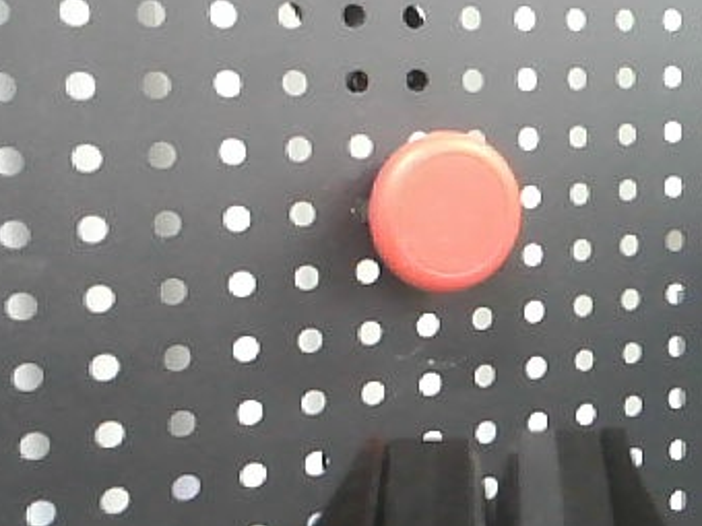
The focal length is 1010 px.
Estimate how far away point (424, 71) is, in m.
0.262
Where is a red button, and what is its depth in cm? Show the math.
Position in the image: (442, 211)
Opposite edges: (445, 133), (445, 291)
Span in the image = 291 - 133 = 158 px
Actual span ≈ 4.0 cm
Distance from the camera = focal length * actual span / span in the image = 1010 * 4.0 / 158 = 25.6 cm
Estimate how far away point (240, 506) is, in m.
0.254
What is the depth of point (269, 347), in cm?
25.3
